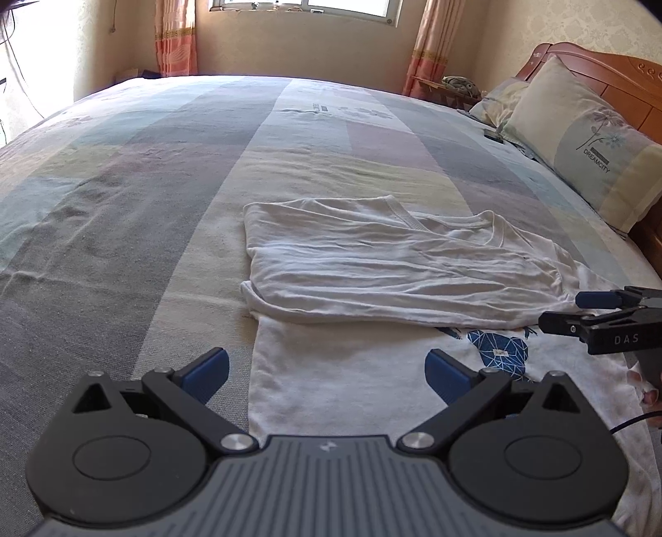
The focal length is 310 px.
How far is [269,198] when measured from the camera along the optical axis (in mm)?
343

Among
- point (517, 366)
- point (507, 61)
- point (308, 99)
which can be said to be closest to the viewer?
point (517, 366)

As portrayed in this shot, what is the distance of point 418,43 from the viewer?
5.468 ft

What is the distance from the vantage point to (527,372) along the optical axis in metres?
0.22

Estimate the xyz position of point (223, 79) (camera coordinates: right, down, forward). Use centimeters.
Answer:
(-44.3, -85.1, 105.4)

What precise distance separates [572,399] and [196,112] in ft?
2.50

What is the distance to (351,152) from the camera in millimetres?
491

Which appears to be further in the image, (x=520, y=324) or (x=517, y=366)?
(x=520, y=324)

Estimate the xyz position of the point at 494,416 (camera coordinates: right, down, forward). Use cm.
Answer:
(4.9, 4.0, 7.4)

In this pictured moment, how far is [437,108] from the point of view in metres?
1.21

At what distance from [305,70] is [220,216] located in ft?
7.22

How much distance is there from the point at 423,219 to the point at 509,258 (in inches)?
4.78

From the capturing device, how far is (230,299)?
233 millimetres

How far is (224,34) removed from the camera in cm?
165.9

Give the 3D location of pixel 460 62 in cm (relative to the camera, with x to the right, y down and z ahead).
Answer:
(103.2, -168.7, 180.1)

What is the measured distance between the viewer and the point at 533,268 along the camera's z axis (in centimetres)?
33.0

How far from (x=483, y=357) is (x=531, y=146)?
1.01 m

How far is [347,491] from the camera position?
0.05 meters

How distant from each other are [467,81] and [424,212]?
1636mm

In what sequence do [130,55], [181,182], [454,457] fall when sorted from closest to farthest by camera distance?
[454,457]
[181,182]
[130,55]

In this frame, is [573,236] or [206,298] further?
[573,236]

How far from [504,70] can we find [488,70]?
226 mm

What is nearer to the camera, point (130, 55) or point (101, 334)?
point (101, 334)
